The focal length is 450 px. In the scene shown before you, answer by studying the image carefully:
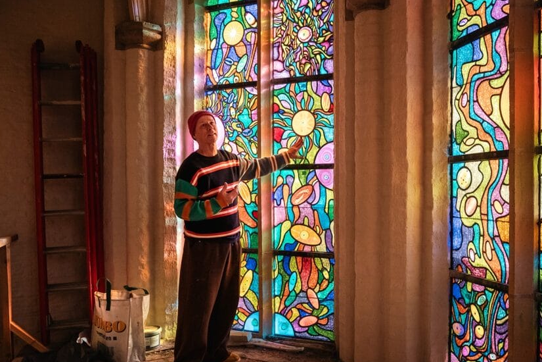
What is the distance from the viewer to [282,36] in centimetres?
404

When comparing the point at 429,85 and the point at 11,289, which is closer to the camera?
the point at 429,85

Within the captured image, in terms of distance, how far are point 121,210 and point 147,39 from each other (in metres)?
1.58

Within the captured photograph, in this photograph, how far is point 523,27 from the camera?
2320mm

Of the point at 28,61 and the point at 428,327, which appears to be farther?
the point at 28,61

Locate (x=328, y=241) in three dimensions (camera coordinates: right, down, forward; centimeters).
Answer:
(50, 52, 378)

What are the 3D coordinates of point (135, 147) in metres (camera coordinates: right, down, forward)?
(-1.22, -0.30, 4.11)

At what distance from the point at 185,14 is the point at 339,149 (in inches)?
82.9

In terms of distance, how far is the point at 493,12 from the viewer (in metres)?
2.60

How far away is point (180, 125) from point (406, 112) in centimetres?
217

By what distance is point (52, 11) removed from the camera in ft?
14.3

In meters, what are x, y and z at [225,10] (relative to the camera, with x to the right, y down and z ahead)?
(-0.43, -1.63, 4.33)

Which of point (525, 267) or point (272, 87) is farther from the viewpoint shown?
point (272, 87)

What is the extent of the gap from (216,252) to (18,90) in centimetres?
256

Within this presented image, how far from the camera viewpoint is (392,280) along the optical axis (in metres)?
3.08

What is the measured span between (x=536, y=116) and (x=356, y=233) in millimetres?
1430

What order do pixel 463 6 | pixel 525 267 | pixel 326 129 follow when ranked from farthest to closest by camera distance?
1. pixel 326 129
2. pixel 463 6
3. pixel 525 267

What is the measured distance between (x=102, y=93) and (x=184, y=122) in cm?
83

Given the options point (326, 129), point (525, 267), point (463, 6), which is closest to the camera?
point (525, 267)

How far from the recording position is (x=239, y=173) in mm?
3464

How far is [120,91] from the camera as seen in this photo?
4.21 m

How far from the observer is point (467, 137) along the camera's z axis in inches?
111

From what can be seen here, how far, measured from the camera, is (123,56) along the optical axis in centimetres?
422
